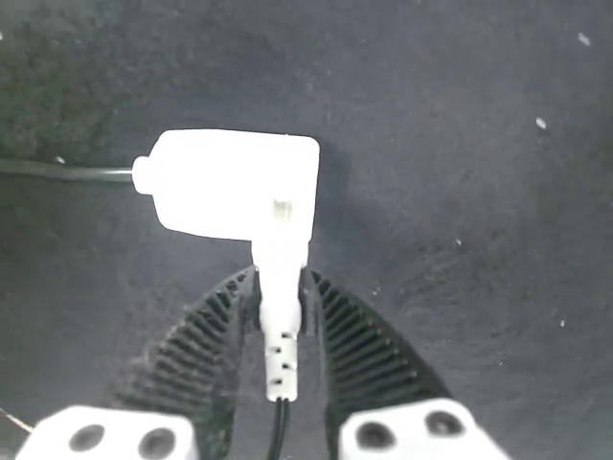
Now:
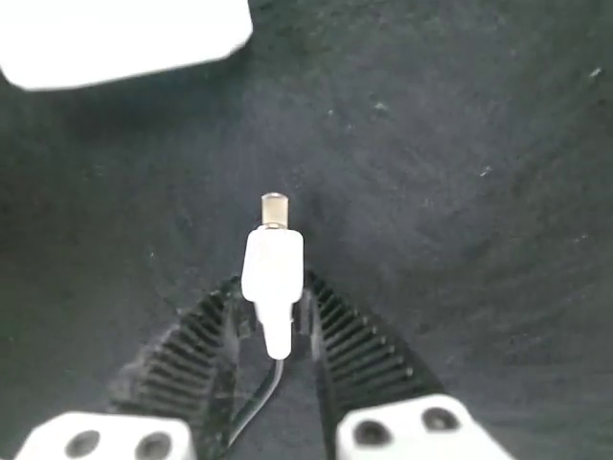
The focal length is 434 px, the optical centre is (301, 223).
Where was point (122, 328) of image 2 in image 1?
[99, 354]
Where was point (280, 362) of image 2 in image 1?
hidden
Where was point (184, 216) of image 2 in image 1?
[147, 289]
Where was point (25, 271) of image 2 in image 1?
[27, 310]
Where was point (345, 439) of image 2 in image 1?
on the gripper
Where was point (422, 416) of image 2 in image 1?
on the gripper
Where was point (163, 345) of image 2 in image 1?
on the gripper
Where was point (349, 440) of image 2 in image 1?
on the gripper
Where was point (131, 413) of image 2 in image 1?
on the gripper
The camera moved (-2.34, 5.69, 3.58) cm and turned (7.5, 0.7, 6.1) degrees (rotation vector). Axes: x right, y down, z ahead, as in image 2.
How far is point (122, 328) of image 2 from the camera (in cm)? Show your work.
Match in image 1: (99, 354)
Lens distortion: small
Without the rotation = (99, 354) rotated by (-7.5, -0.7, -6.1) degrees = (101, 443)
Shift in y = 443 - 328 = 115 px
Pixels from centre = 443 - 223 = 220 px
Depth = (focal length × move down - pixels from centre × move ahead) / shift = (434 × 5.69 - 220 × 3.58) / 115 = (2469.46 - 787.6) / 115 = 1681.86 / 115 = 14.6 cm
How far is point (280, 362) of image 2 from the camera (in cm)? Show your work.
Match in image 1: hidden, so can't triangulate
Depth ≈ 15.3 cm
